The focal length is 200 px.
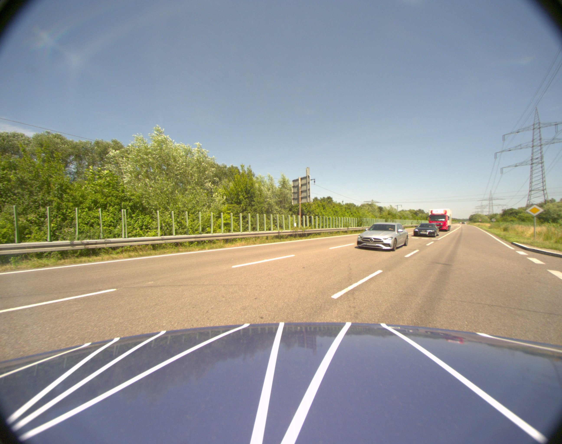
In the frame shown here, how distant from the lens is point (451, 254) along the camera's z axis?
10.0m

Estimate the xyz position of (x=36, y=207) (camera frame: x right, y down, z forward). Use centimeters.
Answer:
(-1001, -68, 805)

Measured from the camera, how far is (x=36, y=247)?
6514mm

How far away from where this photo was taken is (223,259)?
8.17 m

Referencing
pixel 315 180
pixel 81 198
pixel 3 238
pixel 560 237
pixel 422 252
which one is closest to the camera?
pixel 3 238

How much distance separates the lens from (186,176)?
41.7ft

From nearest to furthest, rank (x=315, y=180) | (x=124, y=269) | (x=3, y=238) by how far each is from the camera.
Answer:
(x=124, y=269) < (x=3, y=238) < (x=315, y=180)

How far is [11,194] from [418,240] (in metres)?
23.9

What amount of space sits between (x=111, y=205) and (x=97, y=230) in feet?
4.78

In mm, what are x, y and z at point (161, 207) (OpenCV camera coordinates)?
(-6883, -947, 11254)

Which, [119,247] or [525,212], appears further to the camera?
[525,212]

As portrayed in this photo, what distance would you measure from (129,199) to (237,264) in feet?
23.9

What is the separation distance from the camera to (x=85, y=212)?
8896 millimetres

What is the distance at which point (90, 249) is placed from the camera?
736 centimetres

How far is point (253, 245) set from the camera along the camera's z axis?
490 inches

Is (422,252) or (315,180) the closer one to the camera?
(422,252)

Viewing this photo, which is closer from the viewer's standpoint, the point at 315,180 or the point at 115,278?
the point at 115,278

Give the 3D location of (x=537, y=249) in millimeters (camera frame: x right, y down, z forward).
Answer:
(14604, 1427, 11297)

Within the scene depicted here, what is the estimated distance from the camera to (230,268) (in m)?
6.74

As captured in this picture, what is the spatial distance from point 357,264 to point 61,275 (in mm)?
9422

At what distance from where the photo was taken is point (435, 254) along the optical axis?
33.1ft

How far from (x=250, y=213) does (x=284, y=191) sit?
502 centimetres

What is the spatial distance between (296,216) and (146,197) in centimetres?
1279
